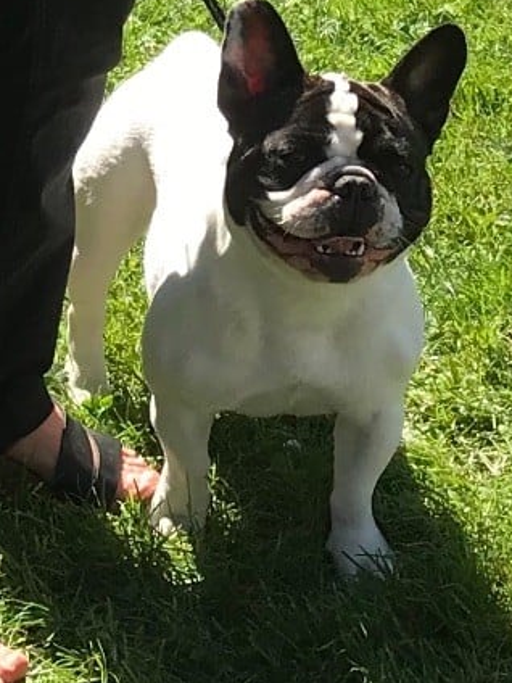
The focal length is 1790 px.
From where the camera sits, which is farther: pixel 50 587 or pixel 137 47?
pixel 137 47

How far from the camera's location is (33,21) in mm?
2616

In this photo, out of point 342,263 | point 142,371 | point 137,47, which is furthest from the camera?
point 137,47

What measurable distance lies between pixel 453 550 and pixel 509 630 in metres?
0.21

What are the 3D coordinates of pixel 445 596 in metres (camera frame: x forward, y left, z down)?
(2.98, -0.31, 0.42)

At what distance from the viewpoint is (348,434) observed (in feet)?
9.81

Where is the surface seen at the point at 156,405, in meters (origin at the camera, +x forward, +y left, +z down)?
(2.99, 0.16, 0.10)

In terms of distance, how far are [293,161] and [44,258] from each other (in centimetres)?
50

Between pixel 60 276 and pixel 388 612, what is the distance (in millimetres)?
774

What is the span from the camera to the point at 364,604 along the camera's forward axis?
2953mm

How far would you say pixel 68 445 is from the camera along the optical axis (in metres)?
3.17

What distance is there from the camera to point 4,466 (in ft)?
10.4

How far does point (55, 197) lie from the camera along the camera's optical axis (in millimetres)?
2880

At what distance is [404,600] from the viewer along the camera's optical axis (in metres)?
2.99

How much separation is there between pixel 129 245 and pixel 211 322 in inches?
21.8

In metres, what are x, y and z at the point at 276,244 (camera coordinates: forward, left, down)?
(2.66, -0.03, -0.15)

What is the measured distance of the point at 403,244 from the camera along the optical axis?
2.69 m

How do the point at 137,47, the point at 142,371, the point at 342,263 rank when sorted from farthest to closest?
the point at 137,47
the point at 142,371
the point at 342,263

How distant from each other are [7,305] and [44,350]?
0.16m

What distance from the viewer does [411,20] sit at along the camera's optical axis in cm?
482

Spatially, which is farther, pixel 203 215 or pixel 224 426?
pixel 224 426

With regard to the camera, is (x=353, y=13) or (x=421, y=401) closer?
(x=421, y=401)

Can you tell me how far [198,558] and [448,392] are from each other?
0.68m
